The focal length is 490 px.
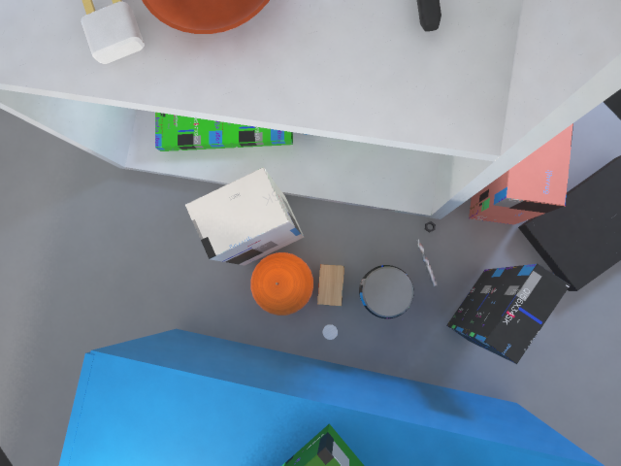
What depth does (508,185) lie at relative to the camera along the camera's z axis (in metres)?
0.501

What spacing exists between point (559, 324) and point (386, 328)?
0.732 feet

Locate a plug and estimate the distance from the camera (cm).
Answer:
(111, 31), 36.1 cm

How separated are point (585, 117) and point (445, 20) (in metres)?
0.404

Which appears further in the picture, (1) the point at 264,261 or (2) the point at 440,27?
(1) the point at 264,261

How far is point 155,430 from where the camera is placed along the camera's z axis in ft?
1.444

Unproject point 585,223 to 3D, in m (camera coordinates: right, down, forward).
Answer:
(0.349, -0.012, 0.617)

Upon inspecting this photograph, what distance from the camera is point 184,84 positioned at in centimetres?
37.1

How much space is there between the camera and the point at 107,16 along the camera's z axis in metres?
0.363

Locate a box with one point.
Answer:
(508,309)

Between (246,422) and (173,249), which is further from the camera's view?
(173,249)

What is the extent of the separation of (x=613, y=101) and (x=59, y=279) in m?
1.658

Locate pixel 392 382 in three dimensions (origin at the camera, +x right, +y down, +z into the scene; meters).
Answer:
(0.100, 0.183, 0.592)

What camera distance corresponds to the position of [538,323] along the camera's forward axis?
457 mm

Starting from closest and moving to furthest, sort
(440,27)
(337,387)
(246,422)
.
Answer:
(440,27)
(246,422)
(337,387)

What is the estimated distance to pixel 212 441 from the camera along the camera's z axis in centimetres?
43.5

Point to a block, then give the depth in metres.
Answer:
(331, 284), 0.636 metres

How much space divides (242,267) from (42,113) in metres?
0.305

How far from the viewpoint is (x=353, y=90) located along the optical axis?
36.0 centimetres

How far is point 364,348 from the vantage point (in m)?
0.650
